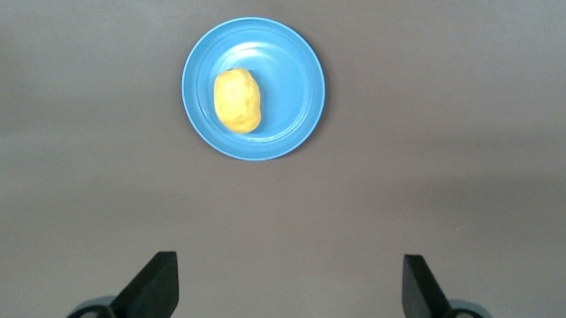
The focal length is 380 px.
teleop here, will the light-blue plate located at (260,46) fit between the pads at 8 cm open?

no

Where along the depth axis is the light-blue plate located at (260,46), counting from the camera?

Somewhere near 53.6 cm.

